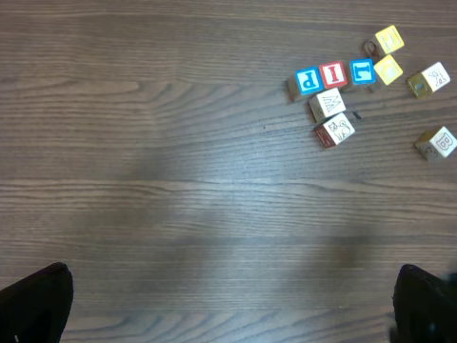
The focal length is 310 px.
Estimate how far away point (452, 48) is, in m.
0.433
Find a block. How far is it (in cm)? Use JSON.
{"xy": [435, 143], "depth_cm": 38.8}
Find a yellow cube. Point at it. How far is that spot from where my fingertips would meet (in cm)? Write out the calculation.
Where the fingertips would meet: pixel (225, 281), depth ≈ 9.5 cm
Yellow cube: pixel (389, 70), depth ≈ 38.7 cm
Ahead = object depth - fingertip depth = 38.7 - 9.5 = 29.2 cm
Right of the fingertips ≈ 20.4 cm
Down from the fingertips ≈ -16.1 cm
Distance = √(ahead² + right² + down²) = √(29.2² + 20.4² + (-16.1)²) = 39.1 cm
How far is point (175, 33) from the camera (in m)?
0.394
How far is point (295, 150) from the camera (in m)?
0.400
